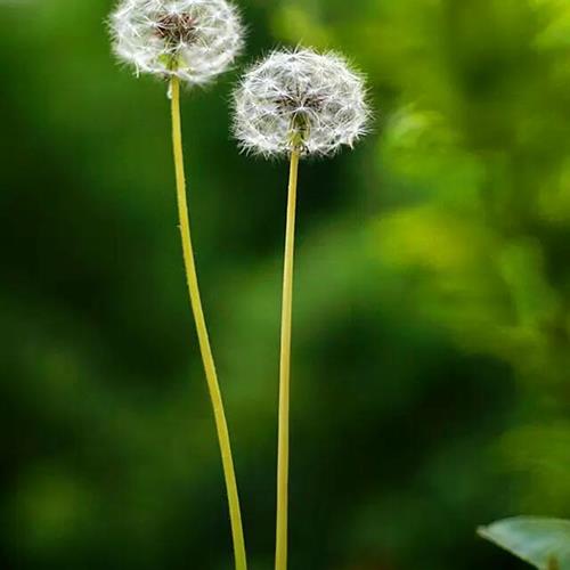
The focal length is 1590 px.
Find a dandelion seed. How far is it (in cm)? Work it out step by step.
Pixel: (300, 105)
Edge pixels: (234, 112), (365, 97)
Size in pixels = sqrt((365 - 234)^2 + (112 - 97)^2) = 132 px
True size: about 4.4 cm
Distance = focal length * true size / size in pixels = 1590 * 4.4 / 132 = 53.0 cm
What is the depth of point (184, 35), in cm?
51.9
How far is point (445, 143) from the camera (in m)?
0.608
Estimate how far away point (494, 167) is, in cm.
60.3
